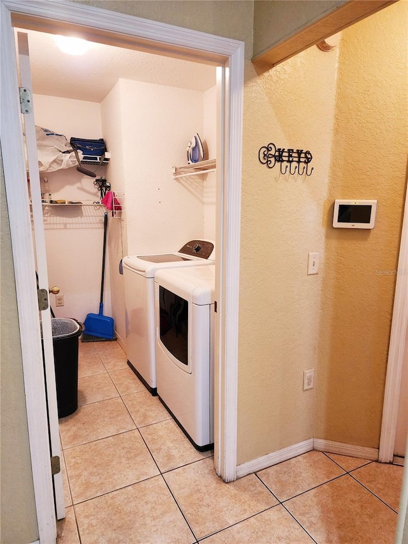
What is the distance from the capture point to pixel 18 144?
47.3 inches

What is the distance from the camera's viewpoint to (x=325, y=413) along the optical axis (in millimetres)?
2035

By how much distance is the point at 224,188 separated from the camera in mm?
1594

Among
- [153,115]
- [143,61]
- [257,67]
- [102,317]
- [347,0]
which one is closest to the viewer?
[347,0]

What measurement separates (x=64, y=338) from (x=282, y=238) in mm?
1499

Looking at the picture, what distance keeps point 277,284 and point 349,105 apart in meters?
0.95

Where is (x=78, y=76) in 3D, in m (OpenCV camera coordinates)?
(-1.00, -1.55, 2.79)

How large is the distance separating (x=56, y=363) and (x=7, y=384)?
99 centimetres

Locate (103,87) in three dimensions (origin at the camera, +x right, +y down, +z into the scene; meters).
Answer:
(-0.87, -1.60, 3.06)

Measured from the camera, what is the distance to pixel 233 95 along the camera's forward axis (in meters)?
1.49

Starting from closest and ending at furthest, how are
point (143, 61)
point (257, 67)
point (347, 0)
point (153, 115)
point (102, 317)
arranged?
point (347, 0)
point (257, 67)
point (143, 61)
point (153, 115)
point (102, 317)

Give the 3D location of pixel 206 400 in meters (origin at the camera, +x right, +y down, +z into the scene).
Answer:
(0.01, 0.73, 2.02)

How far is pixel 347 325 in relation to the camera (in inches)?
75.4

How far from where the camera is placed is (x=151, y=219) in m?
3.15

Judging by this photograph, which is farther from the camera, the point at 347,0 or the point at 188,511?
the point at 188,511

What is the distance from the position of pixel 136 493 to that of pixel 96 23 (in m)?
2.04

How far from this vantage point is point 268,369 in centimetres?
186

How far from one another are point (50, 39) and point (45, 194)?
5.17 feet

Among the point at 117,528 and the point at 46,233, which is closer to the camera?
the point at 117,528

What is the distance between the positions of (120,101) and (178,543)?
9.72 feet

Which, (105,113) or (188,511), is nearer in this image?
(188,511)

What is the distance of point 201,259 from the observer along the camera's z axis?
9.37 ft

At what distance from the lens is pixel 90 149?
336 centimetres
